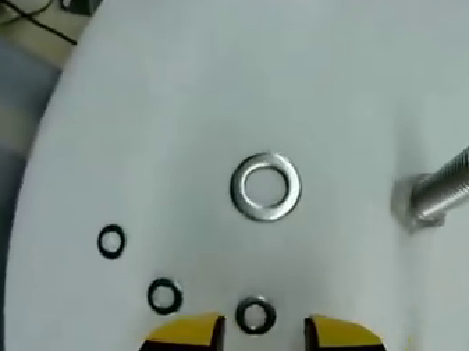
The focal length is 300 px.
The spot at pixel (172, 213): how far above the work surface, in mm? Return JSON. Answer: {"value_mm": 0}
